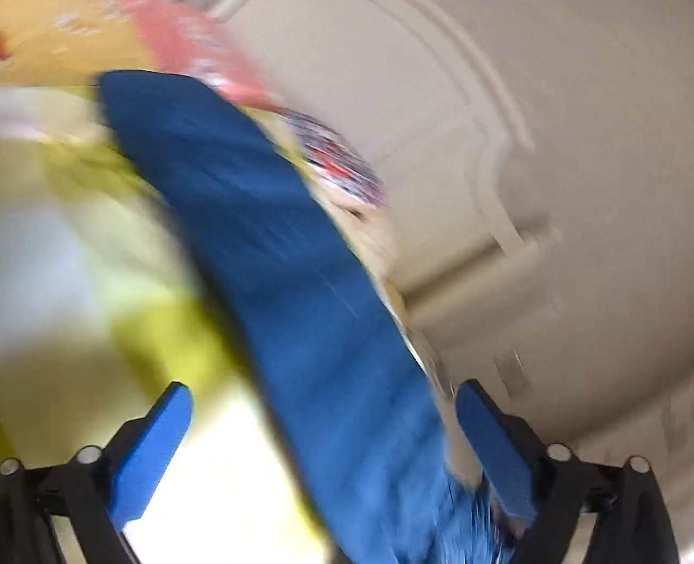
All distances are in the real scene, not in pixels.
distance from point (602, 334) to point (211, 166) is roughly 121cm
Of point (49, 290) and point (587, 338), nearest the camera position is point (49, 290).
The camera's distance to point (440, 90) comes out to 87cm.
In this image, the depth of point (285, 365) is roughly 16cm.
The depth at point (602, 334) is 89cm.
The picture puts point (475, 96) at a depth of 84cm.
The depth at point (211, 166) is 18cm.
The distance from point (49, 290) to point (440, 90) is 105cm.
